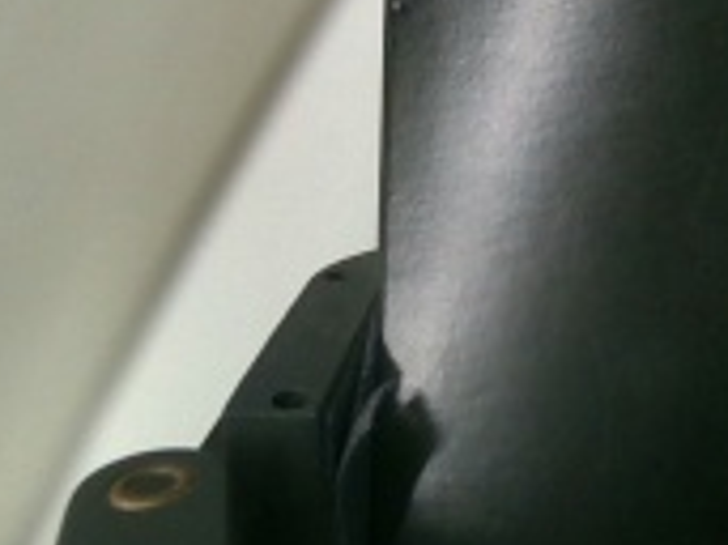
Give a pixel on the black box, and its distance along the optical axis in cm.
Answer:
(653, 176), 8.5 cm

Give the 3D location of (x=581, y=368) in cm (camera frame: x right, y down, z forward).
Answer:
(2.0, 0.9, 8.2)

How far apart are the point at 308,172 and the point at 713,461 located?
0.173 meters

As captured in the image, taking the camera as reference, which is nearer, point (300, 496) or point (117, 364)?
point (300, 496)

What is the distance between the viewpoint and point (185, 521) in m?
0.069

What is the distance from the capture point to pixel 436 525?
0.272 feet

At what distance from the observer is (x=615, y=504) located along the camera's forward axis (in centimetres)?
7.9

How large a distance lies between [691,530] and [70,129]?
0.165m

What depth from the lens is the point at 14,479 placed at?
23.7 centimetres

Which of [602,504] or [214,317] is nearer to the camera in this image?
[602,504]

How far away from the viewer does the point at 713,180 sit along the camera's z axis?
8.3 centimetres

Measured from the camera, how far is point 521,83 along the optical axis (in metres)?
0.090

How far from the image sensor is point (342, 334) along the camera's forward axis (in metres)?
0.089

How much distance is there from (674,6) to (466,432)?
4.6 cm

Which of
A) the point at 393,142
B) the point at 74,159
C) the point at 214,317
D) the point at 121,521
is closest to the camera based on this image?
the point at 121,521

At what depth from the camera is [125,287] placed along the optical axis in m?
0.241

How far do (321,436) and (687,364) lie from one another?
3.3 centimetres

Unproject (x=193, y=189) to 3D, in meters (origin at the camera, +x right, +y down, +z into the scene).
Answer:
(-0.041, -0.021, 0.243)
